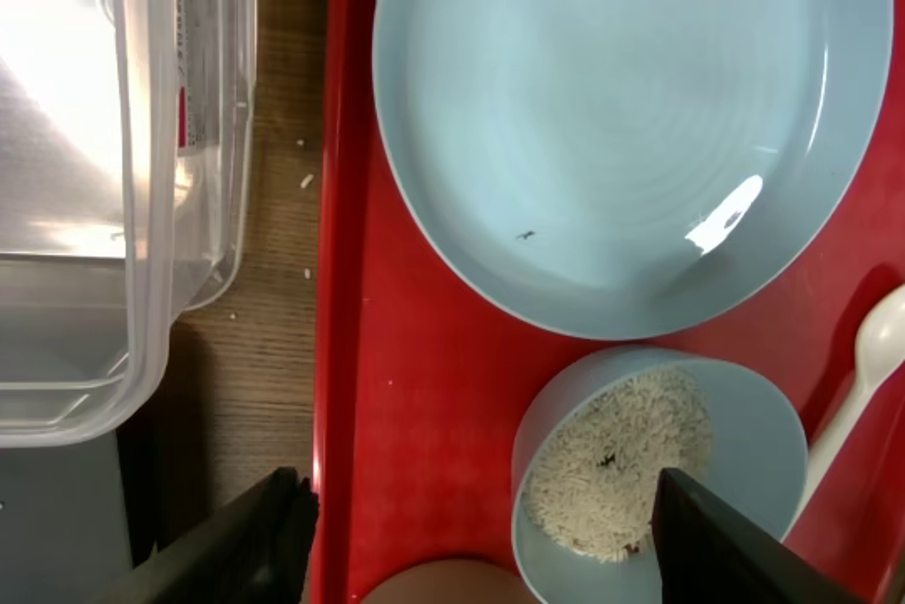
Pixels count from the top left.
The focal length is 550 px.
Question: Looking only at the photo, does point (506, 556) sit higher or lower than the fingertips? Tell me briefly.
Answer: In the photo, point (506, 556) appears lower than the fingertips.

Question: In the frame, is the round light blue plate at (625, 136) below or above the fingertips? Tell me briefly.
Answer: In the frame, the round light blue plate at (625, 136) is above the fingertips.

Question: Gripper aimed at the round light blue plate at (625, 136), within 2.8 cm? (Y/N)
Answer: N

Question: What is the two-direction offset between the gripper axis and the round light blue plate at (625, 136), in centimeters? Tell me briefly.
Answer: You'd move 5.4 cm to the right and 3.9 cm up.

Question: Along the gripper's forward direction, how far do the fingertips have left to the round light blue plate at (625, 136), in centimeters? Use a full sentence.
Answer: Measured along the approach axis, the fingertips are short of the round light blue plate at (625, 136) by 14.1 cm.

